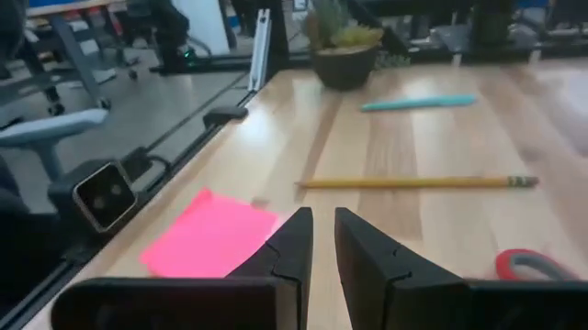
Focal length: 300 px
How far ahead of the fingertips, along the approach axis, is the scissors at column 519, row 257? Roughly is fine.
About 0.04 m
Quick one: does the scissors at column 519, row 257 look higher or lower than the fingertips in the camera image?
Lower
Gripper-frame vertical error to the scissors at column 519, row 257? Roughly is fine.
Down 0.05 m
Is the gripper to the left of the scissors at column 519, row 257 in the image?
Yes
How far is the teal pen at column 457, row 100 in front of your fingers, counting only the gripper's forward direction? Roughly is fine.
About 0.27 m
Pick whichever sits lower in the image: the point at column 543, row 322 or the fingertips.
The point at column 543, row 322
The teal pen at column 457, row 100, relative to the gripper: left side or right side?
Right
